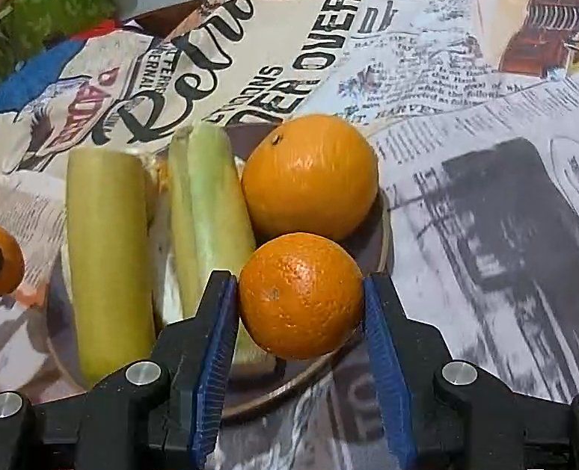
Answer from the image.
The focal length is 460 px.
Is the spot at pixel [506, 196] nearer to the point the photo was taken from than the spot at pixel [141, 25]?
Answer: Yep
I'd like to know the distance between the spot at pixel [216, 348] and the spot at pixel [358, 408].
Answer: My estimate is 3.9 inches.
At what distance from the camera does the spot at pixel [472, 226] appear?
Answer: Roughly 8.4 inches.
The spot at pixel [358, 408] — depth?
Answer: Roughly 6.7 inches.
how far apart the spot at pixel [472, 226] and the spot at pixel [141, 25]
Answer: The distance is about 38.9 inches.
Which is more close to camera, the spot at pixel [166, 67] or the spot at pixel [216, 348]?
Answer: The spot at pixel [216, 348] is nearer.
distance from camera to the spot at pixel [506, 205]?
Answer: Close to 8.4 inches.
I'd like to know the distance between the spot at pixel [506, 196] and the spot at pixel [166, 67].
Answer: The distance is about 14.4 inches.
